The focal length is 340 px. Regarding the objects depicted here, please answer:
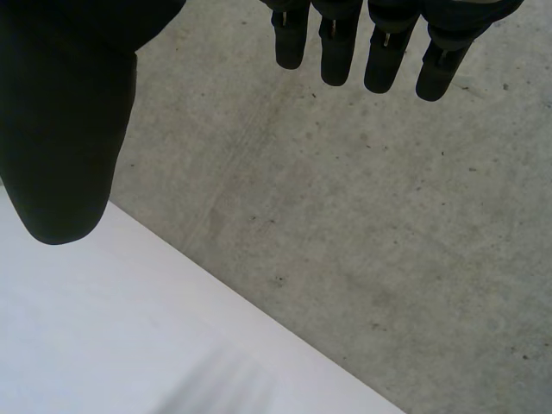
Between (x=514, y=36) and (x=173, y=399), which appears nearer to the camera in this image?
(x=173, y=399)

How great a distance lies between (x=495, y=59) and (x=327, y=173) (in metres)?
0.356

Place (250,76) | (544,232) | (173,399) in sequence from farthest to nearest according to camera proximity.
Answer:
(250,76) → (544,232) → (173,399)

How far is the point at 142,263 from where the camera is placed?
60.2 centimetres

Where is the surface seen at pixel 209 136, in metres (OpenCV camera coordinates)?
(-0.137, -0.144, 0.727)

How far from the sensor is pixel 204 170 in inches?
28.74

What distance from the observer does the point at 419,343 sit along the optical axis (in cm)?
62.7

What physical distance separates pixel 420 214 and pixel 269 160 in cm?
30.7

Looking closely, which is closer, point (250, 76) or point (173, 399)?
point (173, 399)

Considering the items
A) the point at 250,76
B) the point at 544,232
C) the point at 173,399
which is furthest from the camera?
the point at 250,76

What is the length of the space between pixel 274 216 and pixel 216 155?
18.0cm

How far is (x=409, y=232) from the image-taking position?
631 millimetres

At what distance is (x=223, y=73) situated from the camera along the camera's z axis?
719 millimetres

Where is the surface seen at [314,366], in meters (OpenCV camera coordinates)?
(0.074, 0.291, 0.603)

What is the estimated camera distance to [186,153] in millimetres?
740

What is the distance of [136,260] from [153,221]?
6.70 inches

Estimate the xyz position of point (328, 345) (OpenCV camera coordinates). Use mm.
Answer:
(109, 279, 668)

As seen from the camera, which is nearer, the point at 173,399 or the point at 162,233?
the point at 173,399

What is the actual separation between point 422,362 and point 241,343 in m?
0.346

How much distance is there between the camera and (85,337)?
14.85 inches

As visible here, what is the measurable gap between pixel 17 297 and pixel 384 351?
0.591 metres

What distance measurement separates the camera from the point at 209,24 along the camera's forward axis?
72.6 cm

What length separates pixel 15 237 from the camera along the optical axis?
46.8 cm
